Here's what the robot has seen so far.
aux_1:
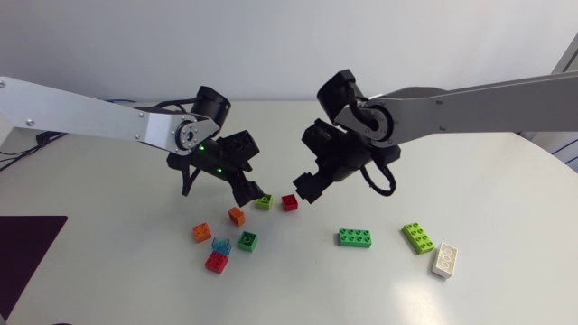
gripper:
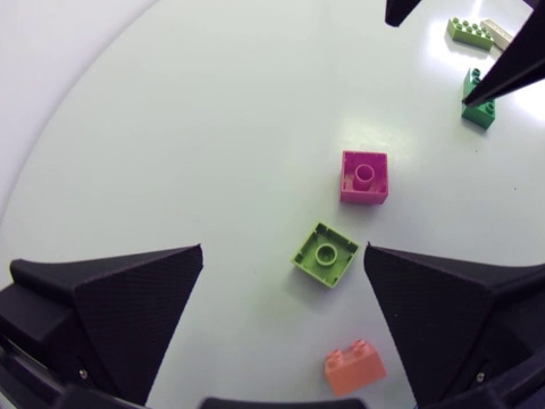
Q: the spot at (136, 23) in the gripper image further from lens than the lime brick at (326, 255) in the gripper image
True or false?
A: true
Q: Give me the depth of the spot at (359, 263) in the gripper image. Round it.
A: about 6 inches
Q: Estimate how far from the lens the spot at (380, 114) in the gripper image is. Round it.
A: about 8 inches
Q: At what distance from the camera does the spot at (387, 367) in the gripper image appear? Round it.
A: about 5 inches
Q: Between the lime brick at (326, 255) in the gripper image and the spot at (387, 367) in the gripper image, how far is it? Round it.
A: about 4 inches
